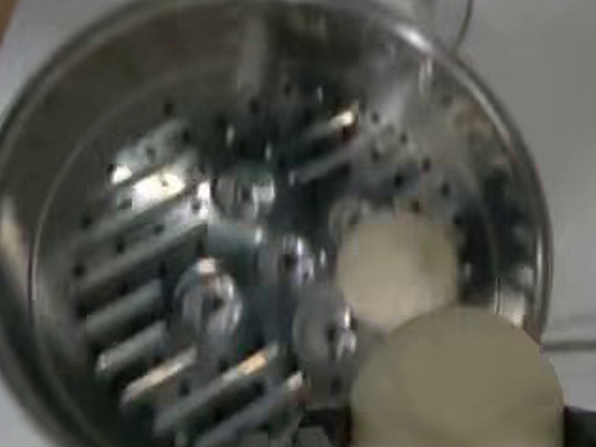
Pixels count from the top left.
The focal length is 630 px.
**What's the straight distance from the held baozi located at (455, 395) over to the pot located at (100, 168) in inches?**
10.8 inches.

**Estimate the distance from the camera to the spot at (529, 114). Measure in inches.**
24.9 inches.

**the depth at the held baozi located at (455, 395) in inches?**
8.5 inches.

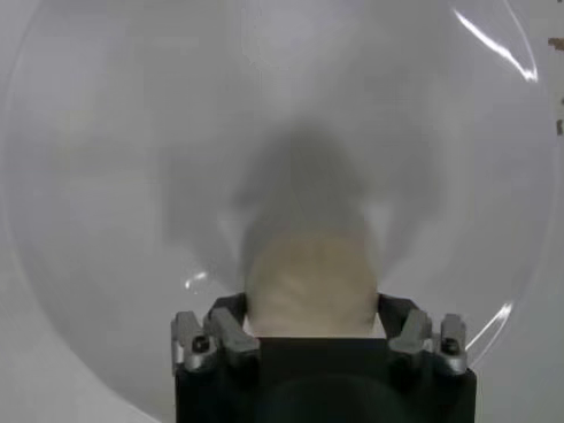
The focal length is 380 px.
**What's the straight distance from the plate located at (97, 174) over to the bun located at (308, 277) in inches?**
5.4 inches.

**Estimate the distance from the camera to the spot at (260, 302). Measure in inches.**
9.0 inches.

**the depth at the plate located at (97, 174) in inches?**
8.8 inches.

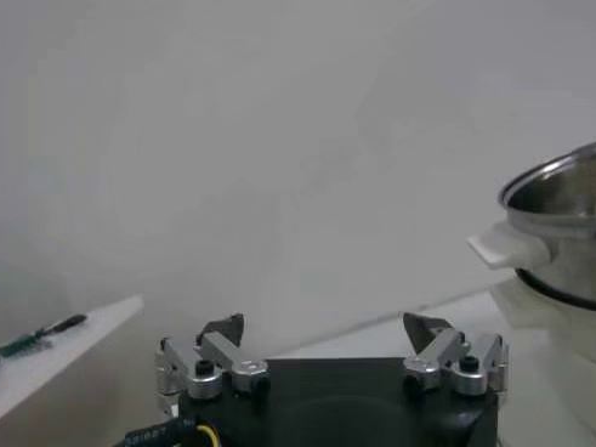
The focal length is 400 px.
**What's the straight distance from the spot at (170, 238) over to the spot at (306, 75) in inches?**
15.1 inches.

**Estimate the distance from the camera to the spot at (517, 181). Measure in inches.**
16.8 inches.

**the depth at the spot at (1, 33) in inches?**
28.5 inches.

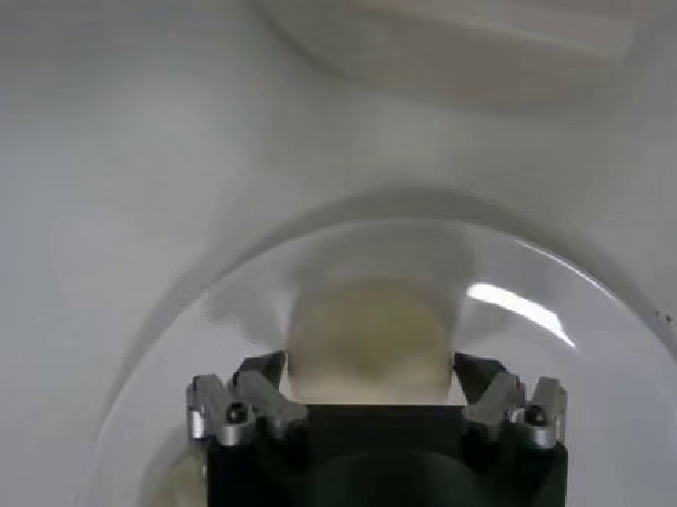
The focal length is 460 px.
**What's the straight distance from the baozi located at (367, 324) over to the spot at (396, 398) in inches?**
1.7 inches.

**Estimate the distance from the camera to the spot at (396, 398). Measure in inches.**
9.4 inches.

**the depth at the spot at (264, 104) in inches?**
10.4 inches.

